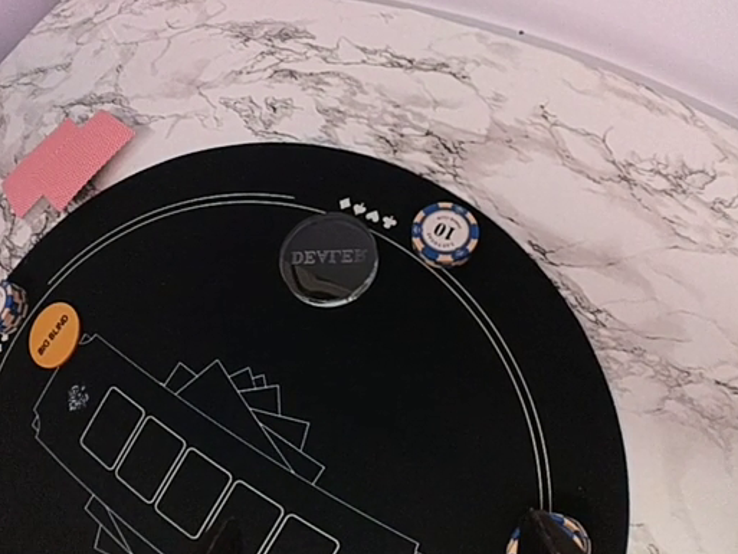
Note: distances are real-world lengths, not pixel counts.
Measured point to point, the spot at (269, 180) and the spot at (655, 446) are 11.9 inches apart.
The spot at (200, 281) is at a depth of 12.2 inches.
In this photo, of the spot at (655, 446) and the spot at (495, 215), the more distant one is the spot at (495, 215).
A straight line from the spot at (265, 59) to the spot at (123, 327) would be 10.0 inches long.
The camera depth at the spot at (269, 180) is 13.3 inches.
